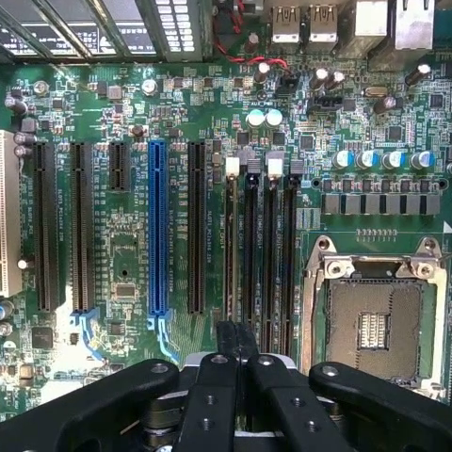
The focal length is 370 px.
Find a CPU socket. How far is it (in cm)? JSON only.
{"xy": [374, 325], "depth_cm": 19.8}
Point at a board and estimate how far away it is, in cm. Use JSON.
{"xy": [128, 245], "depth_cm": 20.1}
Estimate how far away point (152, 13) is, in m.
0.14
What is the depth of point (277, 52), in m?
0.19
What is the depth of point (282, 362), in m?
0.12
